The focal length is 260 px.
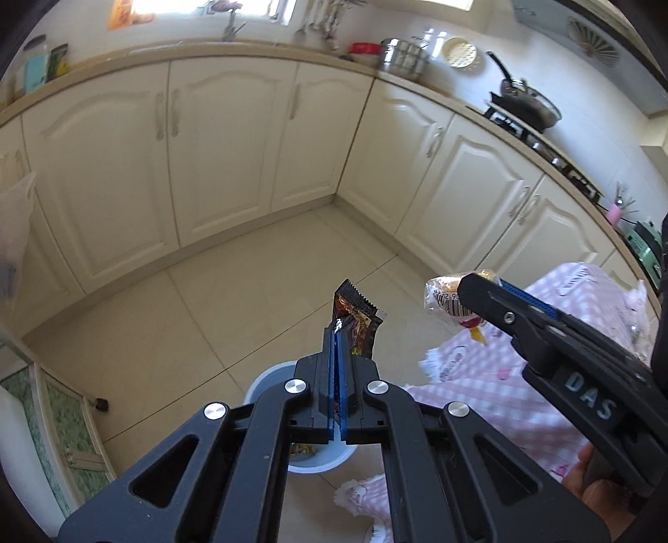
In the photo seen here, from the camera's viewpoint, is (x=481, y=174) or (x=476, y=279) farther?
(x=481, y=174)

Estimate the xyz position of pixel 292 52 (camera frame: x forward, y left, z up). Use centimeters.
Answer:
(58.6, 13.0, 68.8)

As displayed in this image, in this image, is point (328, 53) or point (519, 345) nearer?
point (519, 345)

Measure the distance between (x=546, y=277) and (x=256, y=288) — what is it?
88.4cm

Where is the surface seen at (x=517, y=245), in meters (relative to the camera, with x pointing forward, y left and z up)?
(0.814, -0.710, 0.101)

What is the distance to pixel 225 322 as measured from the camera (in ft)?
2.627

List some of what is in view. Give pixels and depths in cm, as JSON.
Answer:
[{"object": "dark snack wrapper", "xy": [354, 317], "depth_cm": 15.2}, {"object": "pale blue trash bin", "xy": [266, 378], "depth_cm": 48.9}, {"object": "tiled floor", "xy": [188, 317], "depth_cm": 76.4}]

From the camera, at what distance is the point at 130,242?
2.123 feet

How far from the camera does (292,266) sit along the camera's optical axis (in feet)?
3.449

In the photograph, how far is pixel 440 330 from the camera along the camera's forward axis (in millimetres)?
1029

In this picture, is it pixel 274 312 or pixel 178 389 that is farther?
pixel 274 312

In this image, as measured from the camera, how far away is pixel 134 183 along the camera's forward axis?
0.540 m

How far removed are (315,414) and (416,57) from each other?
1572mm

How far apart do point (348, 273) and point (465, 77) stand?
1324mm

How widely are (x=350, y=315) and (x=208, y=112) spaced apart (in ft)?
2.421

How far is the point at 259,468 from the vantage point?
1.76 inches

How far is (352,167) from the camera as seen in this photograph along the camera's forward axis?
1.224 metres

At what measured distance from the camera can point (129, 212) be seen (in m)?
0.583
